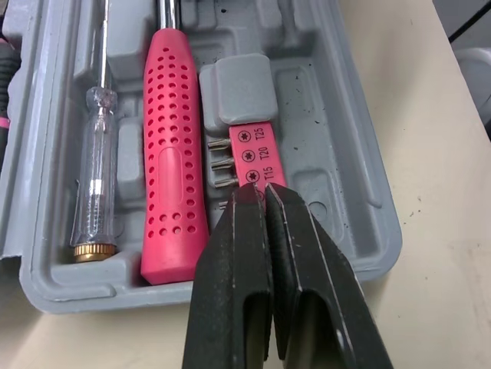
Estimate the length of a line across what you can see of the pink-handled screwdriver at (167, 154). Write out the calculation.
Real size ~ 2.1 cm
Endpoints: (144, 154), (201, 155)
Size in the image = sqrt((201 - 144)**2 + (155 - 154)**2) = 57 px
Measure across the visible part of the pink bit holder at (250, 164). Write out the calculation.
Real size ~ 1.7 cm
Endpoints: (235, 168), (279, 157)
Size in the image = sqrt((279 - 235)**2 + (168 - 157)**2) = 45 px
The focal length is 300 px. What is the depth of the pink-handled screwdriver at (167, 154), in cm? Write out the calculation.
Depth = focal length * real size / size in the image = 300 * 2.1 / 57 = 11.1 cm
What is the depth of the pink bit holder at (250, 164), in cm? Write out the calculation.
Depth = focal length * real size / size in the image = 300 * 1.7 / 45 = 11.3 cm
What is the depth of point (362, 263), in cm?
9.9
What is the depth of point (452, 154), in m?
0.13
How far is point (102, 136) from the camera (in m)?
0.12
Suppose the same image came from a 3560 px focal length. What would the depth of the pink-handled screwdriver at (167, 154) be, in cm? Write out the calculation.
Depth = focal length * real size / size in the image = 3560 * 2.1 / 57 = 131.2 cm
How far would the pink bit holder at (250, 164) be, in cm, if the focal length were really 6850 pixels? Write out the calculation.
Depth = focal length * real size / size in the image = 6850 * 1.7 / 45 = 258.8 cm
